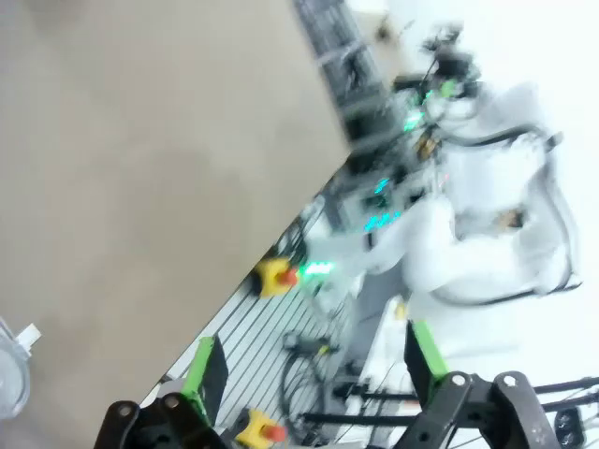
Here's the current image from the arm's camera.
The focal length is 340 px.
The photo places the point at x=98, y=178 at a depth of 14 in.
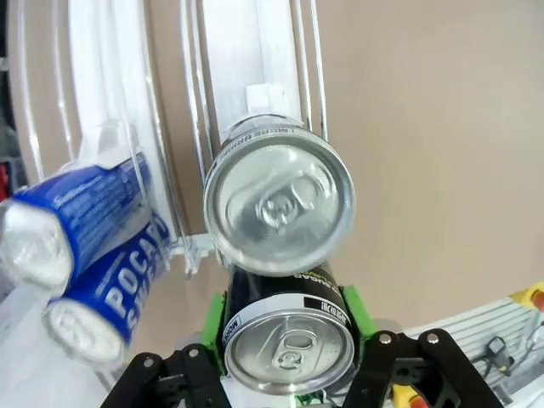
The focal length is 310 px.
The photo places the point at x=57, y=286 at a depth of 5 in.
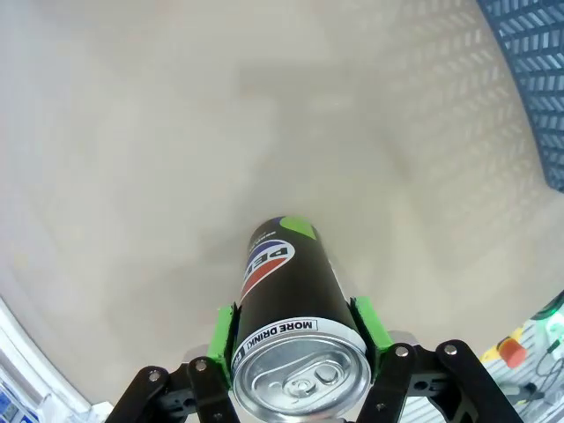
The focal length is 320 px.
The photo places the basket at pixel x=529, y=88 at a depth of 8 in.
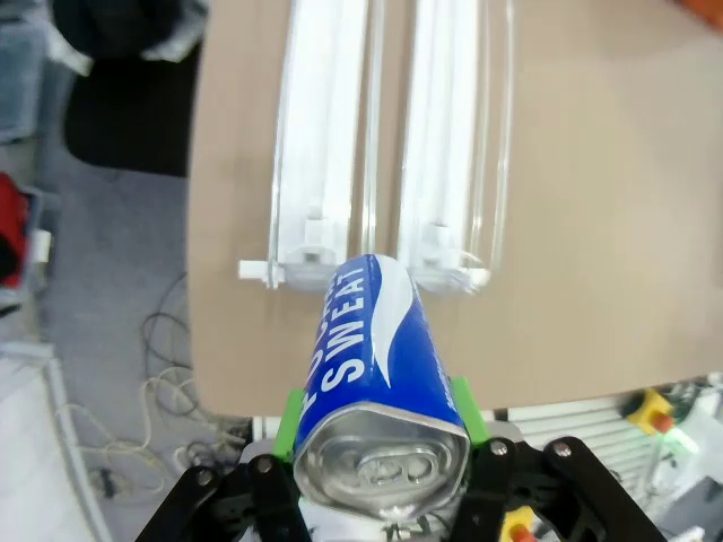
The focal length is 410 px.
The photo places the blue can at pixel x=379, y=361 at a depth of 5 in.
